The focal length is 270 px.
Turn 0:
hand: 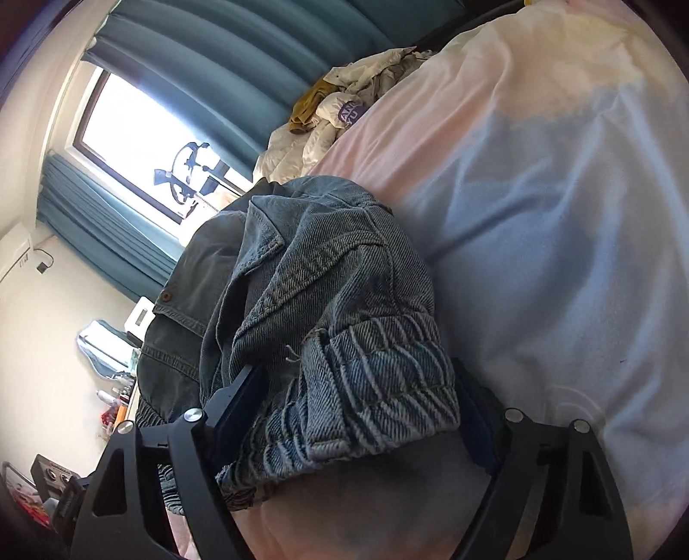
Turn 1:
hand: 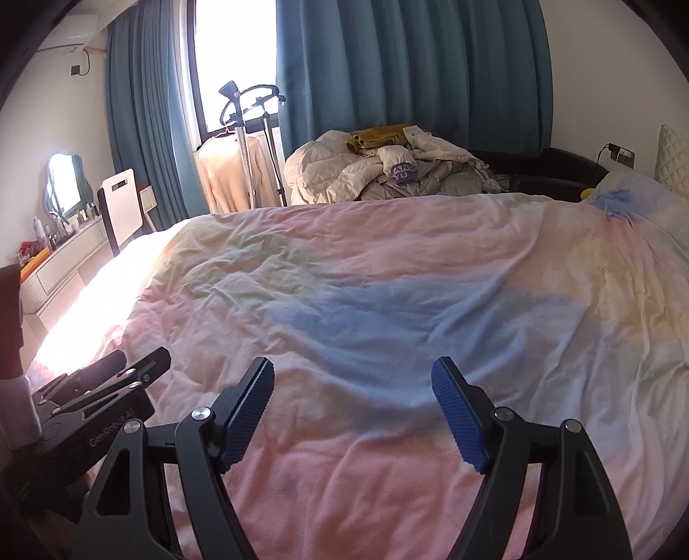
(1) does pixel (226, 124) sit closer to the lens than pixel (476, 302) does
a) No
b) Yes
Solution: a
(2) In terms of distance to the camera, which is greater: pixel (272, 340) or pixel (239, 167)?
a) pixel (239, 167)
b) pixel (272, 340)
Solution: a
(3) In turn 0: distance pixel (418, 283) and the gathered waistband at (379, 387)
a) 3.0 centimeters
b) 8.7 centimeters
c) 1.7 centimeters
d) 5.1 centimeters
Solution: d
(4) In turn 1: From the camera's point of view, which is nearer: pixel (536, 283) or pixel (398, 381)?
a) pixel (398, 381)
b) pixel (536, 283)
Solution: a
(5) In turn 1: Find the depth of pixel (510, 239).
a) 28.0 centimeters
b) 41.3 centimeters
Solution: b
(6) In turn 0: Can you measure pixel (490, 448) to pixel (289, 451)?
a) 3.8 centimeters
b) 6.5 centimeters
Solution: b
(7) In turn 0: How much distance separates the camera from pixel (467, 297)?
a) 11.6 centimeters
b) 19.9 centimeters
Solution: a
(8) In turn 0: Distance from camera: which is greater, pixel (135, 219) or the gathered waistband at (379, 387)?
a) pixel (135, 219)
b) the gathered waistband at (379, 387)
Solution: a
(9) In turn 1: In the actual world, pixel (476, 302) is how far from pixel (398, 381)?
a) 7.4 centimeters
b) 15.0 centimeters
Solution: b
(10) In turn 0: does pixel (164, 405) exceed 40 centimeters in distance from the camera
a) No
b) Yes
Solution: a
